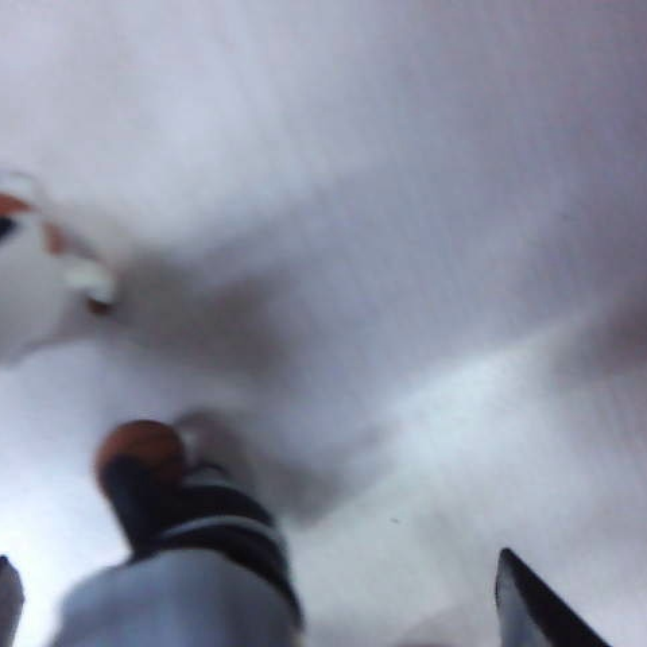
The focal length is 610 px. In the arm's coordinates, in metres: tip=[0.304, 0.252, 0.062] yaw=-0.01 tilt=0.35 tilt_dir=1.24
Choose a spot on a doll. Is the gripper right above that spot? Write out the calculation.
Doll: at (197, 568)
Going straight down, the gripper lands at: (261, 560)
Error right in the picture ~ -0.008 m
Error up in the picture ~ 0.011 m
Picture right, in the arm's axes = (cos(yaw), sin(yaw)) = (cos(-0.01), sin(-0.01)) = (1.000, -0.010)
Picture up, in the arm's axes = (-sin(yaw), cos(yaw)) = (0.010, 1.000)
Move = error right * picture right + error up * picture up = -0.008 * (1.000, -0.010) + 0.011 * (0.010, 1.000) = (-0.008, 0.011) m
Target = tip + move = (0.304, 0.252) + (-0.008, 0.011) = (0.296, 0.263) m
Distance to move = sqrt((-0.008)**2 + 0.011**2) = 0.014 m
Lined up (within 0.02 m)? 0.014 < 0.02, so yes
